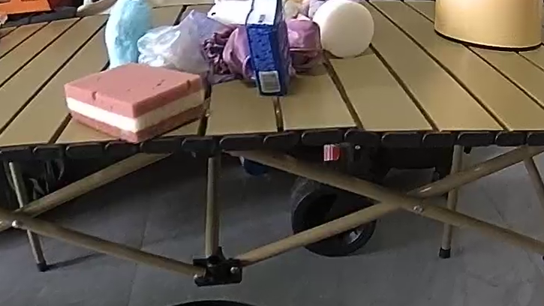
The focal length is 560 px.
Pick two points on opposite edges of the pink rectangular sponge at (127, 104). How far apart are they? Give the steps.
Real span: about 10.8 cm
Edge pixels: (78, 120), (202, 80)
Span in the image = sqrt((202 - 78)^2 + (120 - 80)^2) = 130 px
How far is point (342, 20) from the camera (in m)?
0.550
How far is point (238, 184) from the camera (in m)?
1.387
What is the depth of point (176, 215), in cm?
128.6
